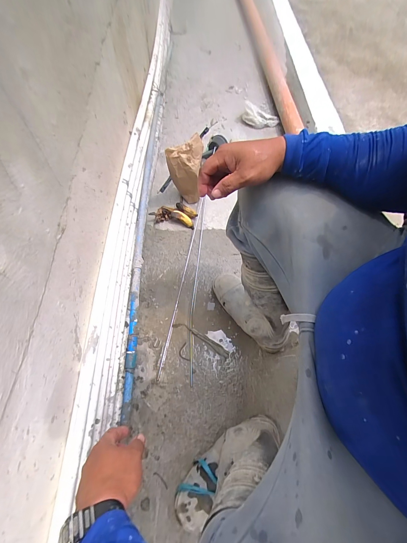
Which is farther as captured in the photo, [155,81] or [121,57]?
[155,81]

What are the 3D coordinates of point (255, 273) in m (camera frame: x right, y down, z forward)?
(0.117, 0.005, 0.547)

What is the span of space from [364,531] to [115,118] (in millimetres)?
862

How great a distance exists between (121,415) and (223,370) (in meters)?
0.290

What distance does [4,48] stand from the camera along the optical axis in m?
0.269

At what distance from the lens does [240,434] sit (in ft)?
1.774

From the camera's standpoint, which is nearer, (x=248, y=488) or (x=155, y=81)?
(x=248, y=488)

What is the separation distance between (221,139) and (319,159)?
2.466 ft

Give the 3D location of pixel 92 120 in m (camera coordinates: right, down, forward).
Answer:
(-0.232, -0.316, 0.507)

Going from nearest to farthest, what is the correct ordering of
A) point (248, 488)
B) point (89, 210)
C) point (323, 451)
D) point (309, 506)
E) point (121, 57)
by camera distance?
point (309, 506), point (323, 451), point (248, 488), point (89, 210), point (121, 57)

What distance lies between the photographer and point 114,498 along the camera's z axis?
0.267 m

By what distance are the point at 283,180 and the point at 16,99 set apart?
0.383 meters

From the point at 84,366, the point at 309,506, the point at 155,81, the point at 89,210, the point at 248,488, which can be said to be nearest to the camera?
the point at 309,506

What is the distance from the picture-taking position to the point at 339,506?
0.245 m

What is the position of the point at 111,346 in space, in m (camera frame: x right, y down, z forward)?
(-0.215, 0.175, 0.562)

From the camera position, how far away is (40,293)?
13.81 inches

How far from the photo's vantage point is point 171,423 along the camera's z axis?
650mm

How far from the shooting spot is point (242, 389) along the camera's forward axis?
27.17 inches

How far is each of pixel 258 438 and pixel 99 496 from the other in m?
0.339

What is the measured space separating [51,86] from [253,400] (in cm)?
80.0

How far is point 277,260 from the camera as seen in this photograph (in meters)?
0.445

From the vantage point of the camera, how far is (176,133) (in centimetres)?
112.0

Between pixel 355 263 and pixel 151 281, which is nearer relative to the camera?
pixel 355 263
